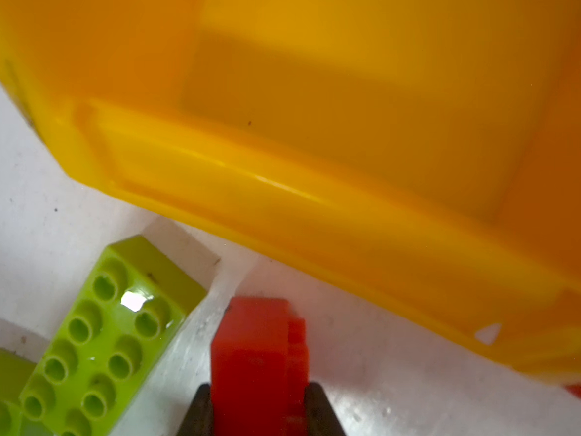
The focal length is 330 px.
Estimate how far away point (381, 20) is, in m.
0.093
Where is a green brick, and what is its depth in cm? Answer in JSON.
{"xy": [137, 297], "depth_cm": 9.9}
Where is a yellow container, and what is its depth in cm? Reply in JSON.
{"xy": [444, 108], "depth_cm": 9.1}
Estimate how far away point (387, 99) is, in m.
0.094
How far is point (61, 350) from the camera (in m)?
0.106
